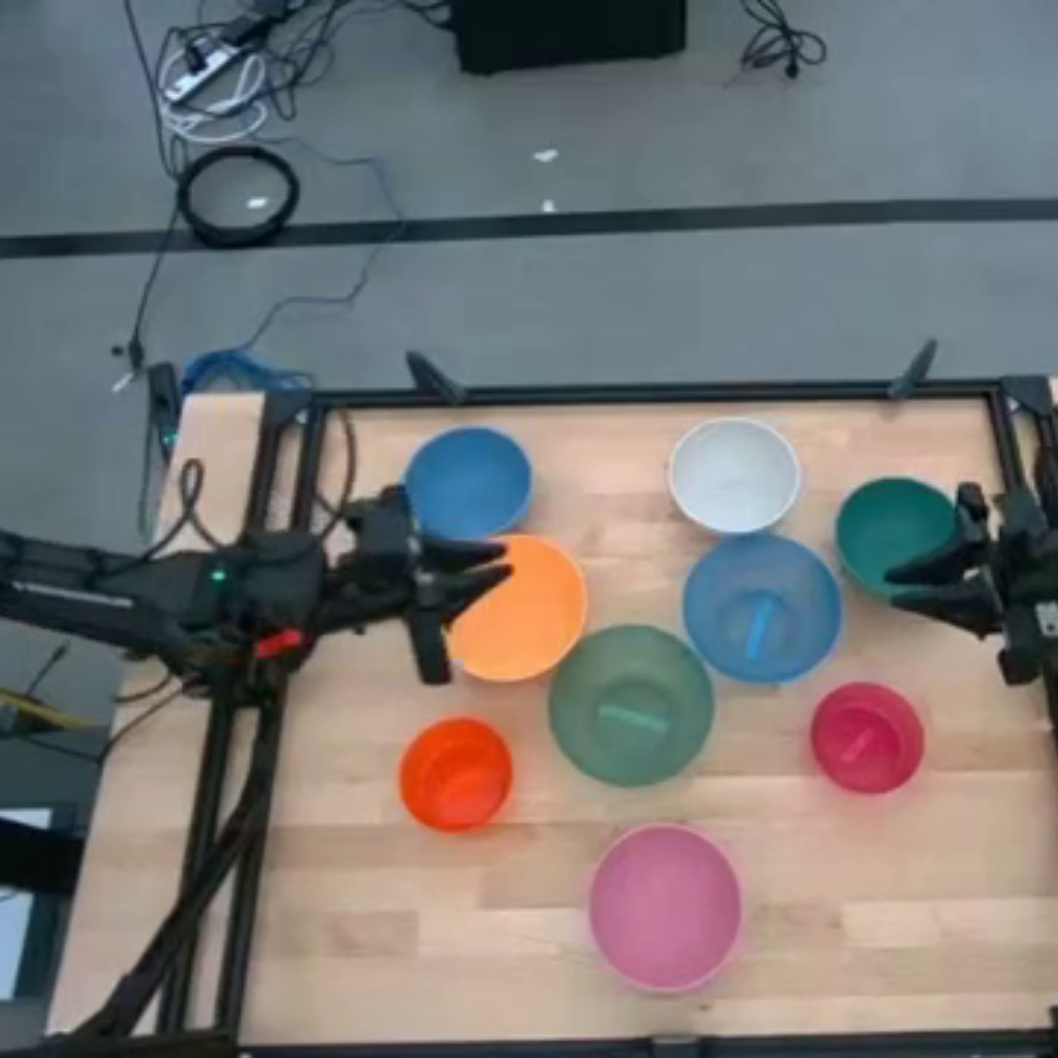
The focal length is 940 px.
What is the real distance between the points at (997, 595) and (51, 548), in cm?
76.4
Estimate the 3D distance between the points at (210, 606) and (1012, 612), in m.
0.636
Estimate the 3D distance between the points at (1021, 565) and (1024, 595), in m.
0.027
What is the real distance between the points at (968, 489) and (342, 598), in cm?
54.1
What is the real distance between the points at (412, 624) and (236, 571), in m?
0.140
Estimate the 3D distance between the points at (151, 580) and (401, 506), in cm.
20.7
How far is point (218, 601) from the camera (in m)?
0.763
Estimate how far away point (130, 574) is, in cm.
75.9
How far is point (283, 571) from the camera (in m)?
0.704
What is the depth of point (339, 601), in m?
0.779
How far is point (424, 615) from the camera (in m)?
0.766
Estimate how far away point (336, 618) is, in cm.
78.2
